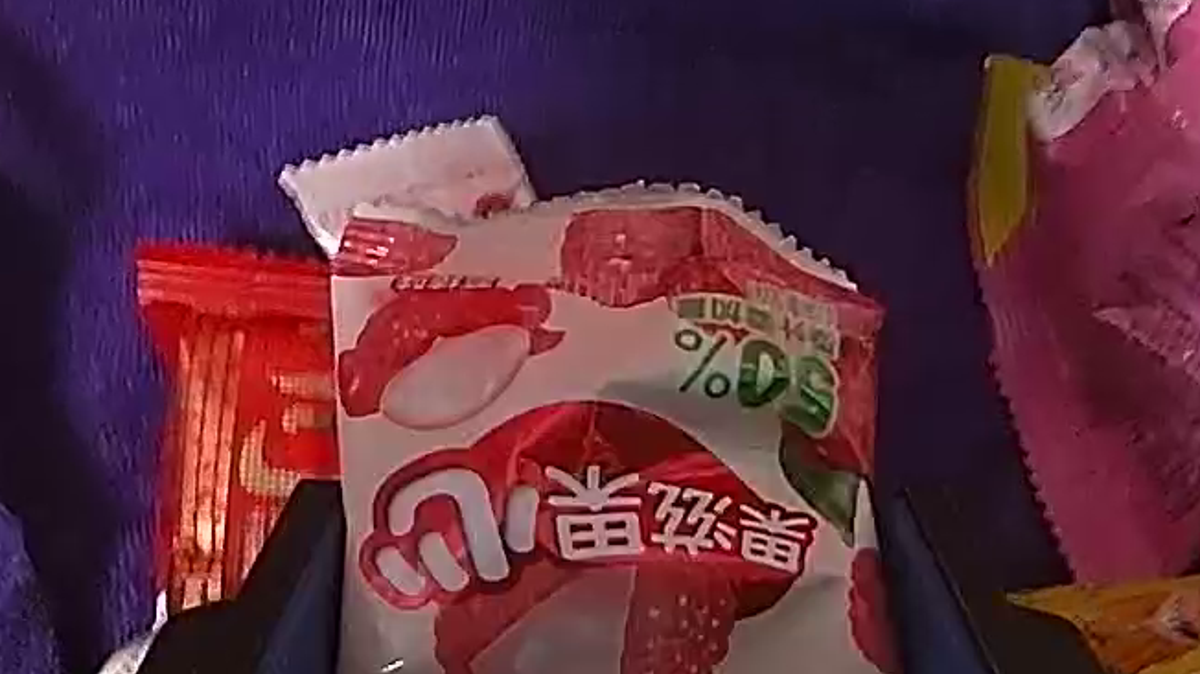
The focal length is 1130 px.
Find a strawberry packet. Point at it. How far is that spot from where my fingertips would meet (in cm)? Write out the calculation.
Where the fingertips would meet: pixel (615, 516), depth ≈ 13.1 cm
Strawberry packet: pixel (613, 582), depth ≈ 10.1 cm
Forward = object depth - fingertip depth = 10.1 - 13.1 = -3.0 cm
Right of the fingertips ≈ 0.0 cm
Down from the fingertips ≈ -0.2 cm
Straight-line distance = sqrt(forward^2 + right^2 + down^2) = sqrt((-3.0)^2 + 0.0^2 + (-0.2)^2) = 3.0 cm
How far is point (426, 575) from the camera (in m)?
0.101
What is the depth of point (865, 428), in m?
0.117
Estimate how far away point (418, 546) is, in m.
0.103
